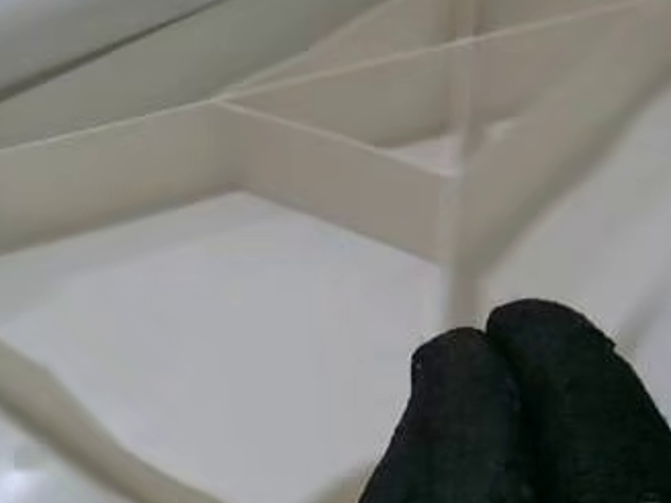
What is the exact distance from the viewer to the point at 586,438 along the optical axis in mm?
64

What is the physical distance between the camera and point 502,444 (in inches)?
2.60

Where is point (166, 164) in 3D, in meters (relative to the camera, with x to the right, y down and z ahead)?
(-0.048, -0.025, 0.251)

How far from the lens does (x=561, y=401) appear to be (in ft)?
0.227

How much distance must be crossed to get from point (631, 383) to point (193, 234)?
0.578 feet

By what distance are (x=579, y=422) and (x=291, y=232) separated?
0.556ft

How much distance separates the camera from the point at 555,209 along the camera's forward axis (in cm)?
22.1

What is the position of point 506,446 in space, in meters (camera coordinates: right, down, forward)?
(0.014, 0.016, 0.066)

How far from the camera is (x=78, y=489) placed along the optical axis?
0.164 metres

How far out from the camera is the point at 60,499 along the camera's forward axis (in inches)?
6.40

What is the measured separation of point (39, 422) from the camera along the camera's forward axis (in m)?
0.180

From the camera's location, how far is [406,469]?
0.218 ft

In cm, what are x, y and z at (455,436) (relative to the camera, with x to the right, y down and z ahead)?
(1.0, 1.5, 6.7)

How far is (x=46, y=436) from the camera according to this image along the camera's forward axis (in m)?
0.177

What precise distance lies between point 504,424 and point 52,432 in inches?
5.20
